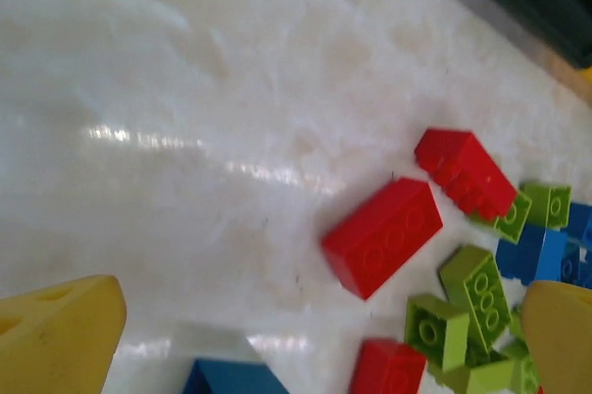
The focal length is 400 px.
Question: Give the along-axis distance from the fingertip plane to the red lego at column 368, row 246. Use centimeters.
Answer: 8.8 centimeters

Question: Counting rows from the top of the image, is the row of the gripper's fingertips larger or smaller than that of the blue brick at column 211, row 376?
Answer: Smaller

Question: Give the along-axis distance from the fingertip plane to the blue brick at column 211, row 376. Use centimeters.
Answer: 4.0 centimeters

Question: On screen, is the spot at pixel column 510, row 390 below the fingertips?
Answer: Yes

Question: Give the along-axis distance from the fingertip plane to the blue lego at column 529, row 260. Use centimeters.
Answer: 14.8 centimeters

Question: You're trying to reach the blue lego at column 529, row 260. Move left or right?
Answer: Right

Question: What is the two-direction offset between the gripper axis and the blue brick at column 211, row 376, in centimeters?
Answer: Left 4.7 centimeters; down 8.7 centimeters

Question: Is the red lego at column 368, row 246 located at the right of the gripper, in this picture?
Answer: Yes

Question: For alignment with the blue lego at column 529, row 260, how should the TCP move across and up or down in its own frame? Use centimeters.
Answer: Right 14.3 centimeters; down 11.7 centimeters

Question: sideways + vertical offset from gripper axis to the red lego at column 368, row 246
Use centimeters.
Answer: Right 2.3 centimeters; down 5.6 centimeters

